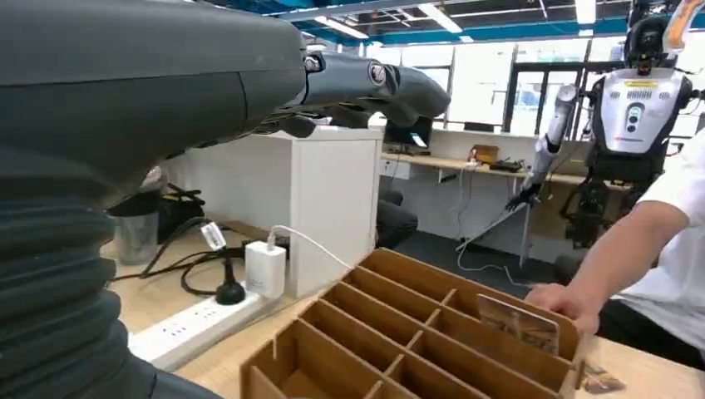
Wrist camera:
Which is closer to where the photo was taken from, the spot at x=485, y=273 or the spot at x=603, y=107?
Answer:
Pretty sure it's the spot at x=603, y=107.
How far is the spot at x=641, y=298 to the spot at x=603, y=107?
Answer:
Close to 1.11 m.
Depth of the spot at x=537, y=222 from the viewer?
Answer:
The depth is 2.48 m.
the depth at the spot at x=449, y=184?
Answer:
2.75 m from the camera.
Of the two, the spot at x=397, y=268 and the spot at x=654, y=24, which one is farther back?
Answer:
My answer is the spot at x=654, y=24.
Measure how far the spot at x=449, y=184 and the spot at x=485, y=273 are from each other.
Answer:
roughly 0.71 m
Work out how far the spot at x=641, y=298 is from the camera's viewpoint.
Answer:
The depth is 0.79 m.
